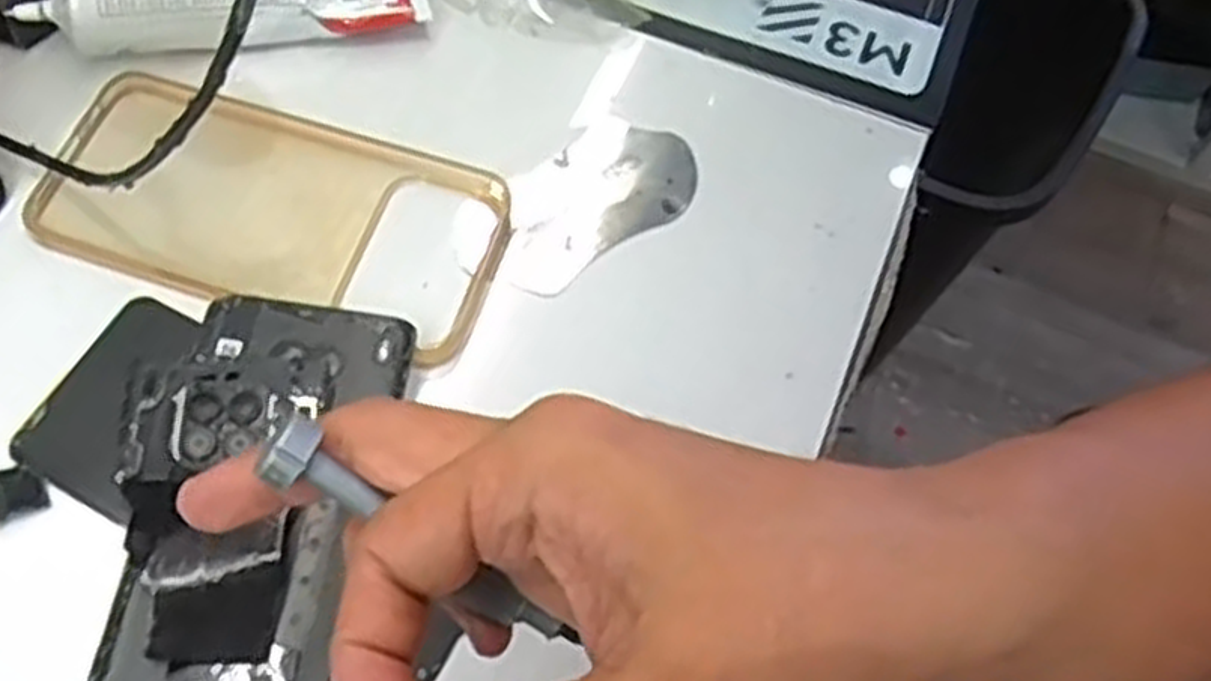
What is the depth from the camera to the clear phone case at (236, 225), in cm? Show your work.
Opposite edges: (66, 142), (494, 280)
Physical size across the view ≈ 17.0 cm
Size in pixels = √((494 − 66)² + (280 − 142)²) = 450 px
Focal length ≈ 1140 px
Depth = focal length × physical size ÷ size in pixels = 1140 × 17.0 ÷ 450 = 43.1 cm
